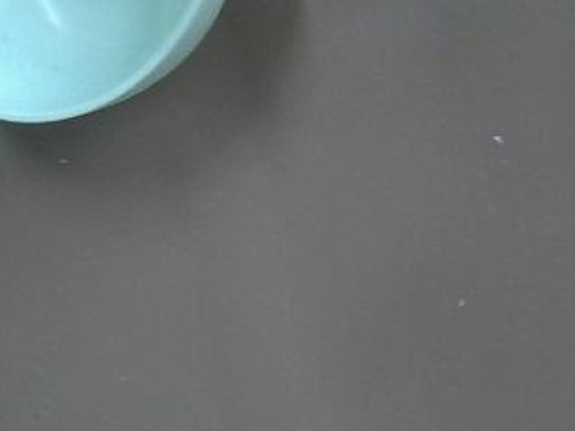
Prompt: Estimate depth: the surface at (559, 118). Report lengths in m.
Response: 0.28

Prompt: What is the distance between the surface at (471, 168) and the surface at (258, 150), measured point to point in m?
Response: 0.08

Prompt: I need the actual distance from the surface at (189, 12) to the surface at (559, 118), not the on-screen one. Report lengths in m.
Response: 0.12

Prompt: Compute the depth of the surface at (532, 66) in camera coordinates. Report lengths in m.
Response: 0.28

Prompt: Which of the surface at (275, 321) and the surface at (189, 12) is at the greater distance from the camera?
Response: surface at (275, 321)

Prompt: How far does the camera sit from the surface at (266, 140) in m?
Response: 0.31

Prompt: How far off is the surface at (258, 150) from whoever took this picture in m?
Response: 0.32

Prompt: Could you tell me how far apart the surface at (532, 66) and the surface at (275, 321) really are in m?
Response: 0.13

